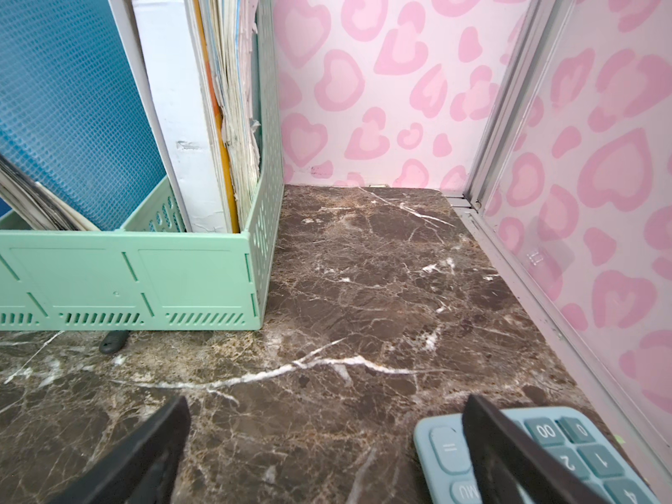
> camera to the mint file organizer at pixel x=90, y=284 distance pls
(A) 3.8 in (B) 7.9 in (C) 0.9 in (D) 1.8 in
B
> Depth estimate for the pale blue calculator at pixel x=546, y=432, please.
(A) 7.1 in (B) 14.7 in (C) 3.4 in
A
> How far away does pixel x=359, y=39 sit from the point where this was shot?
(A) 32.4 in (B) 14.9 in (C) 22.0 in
B
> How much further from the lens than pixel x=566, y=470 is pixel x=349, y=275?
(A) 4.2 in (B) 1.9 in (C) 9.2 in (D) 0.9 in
C
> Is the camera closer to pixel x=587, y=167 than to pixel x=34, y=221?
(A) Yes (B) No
B
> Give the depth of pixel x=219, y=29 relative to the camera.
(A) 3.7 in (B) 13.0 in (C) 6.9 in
C
